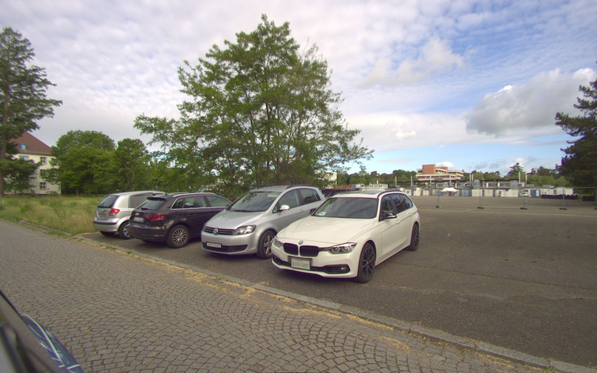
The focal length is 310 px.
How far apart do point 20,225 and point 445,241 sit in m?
18.1

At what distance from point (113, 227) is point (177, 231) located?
2.79 meters

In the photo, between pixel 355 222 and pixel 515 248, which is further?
pixel 515 248

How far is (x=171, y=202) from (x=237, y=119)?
30.3 feet

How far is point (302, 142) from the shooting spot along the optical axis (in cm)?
1449

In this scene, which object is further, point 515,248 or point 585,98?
point 585,98

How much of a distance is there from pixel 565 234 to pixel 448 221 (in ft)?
12.9

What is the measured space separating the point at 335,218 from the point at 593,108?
47.3 meters

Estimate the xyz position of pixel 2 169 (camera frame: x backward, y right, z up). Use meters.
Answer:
(-49.94, -46.82, 2.54)

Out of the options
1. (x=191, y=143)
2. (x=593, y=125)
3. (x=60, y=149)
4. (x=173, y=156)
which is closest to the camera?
(x=173, y=156)

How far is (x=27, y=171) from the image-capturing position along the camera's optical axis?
5571 centimetres

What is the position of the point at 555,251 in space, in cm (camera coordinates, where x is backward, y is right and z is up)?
(-670, 565, -140)

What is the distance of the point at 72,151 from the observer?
220 ft

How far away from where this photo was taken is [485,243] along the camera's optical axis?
25.7 ft

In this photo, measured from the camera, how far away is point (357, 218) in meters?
5.64

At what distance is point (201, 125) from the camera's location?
51.8 ft

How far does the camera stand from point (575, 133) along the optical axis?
3644 cm

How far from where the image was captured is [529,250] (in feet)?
23.0

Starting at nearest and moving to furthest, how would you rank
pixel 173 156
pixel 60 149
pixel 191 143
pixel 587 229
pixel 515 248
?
pixel 515 248 → pixel 587 229 → pixel 173 156 → pixel 191 143 → pixel 60 149

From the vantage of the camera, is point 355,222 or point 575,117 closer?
point 355,222

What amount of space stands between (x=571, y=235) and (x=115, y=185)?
6625cm

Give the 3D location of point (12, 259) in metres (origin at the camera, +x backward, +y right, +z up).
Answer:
(-6.83, -6.20, -1.58)

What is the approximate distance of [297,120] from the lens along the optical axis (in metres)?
19.9
